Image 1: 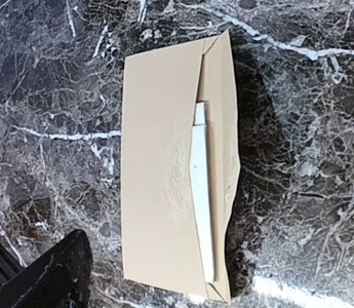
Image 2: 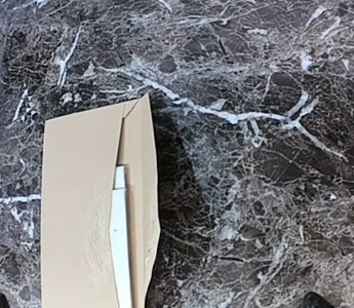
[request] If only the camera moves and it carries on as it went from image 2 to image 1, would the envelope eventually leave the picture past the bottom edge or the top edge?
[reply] the top edge
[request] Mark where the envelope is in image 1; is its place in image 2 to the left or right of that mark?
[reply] left
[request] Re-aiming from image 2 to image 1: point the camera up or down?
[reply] down
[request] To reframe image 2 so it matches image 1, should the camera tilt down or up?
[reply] down
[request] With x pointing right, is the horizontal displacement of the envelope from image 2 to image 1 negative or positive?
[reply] positive
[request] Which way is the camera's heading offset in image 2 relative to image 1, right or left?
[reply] right
